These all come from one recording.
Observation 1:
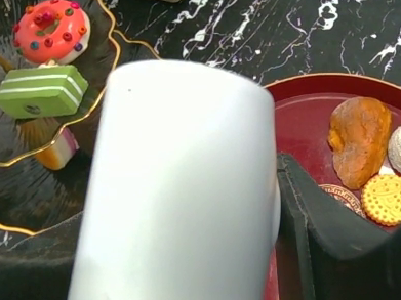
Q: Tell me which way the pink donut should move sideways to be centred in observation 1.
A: right
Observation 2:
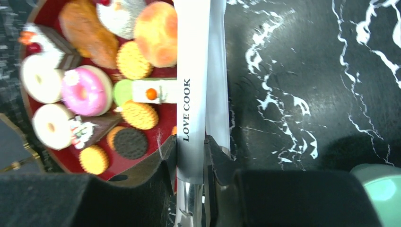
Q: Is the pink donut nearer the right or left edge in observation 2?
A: left
